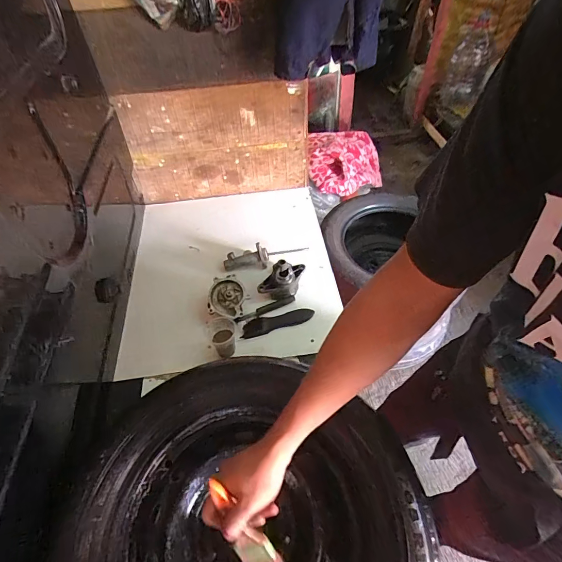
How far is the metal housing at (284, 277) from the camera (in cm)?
92.1
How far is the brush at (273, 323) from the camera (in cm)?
88.3
